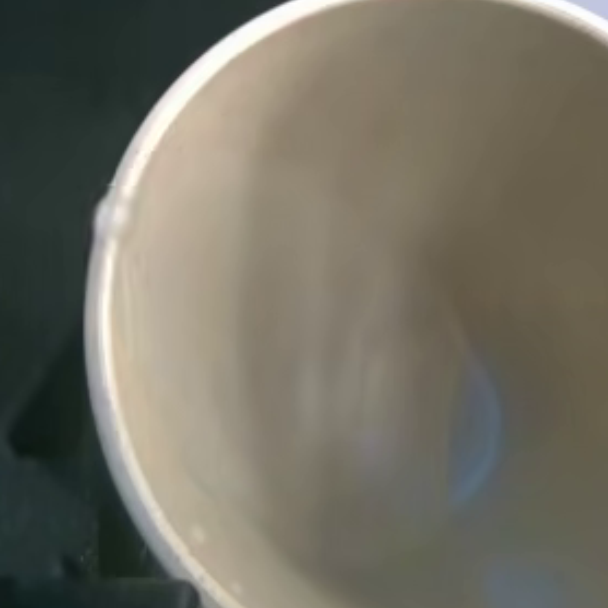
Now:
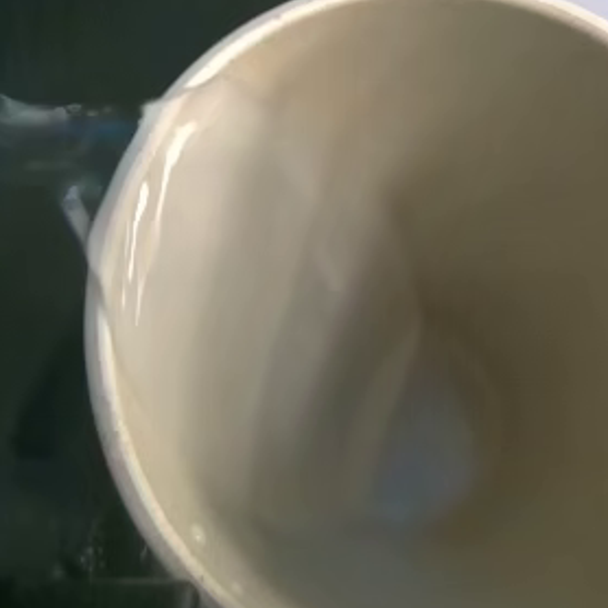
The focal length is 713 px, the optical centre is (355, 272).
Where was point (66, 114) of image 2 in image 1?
hidden
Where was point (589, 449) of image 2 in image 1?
out of view
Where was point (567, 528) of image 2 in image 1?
out of view
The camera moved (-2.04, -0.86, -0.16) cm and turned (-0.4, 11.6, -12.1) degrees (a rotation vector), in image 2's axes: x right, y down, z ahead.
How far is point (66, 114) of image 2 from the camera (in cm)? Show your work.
In image 1: hidden, so can't triangulate
Estimated depth: about 25.1 cm
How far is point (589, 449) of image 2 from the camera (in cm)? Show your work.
In image 1: out of view, so can't triangulate
Estimated depth: about 10.9 cm
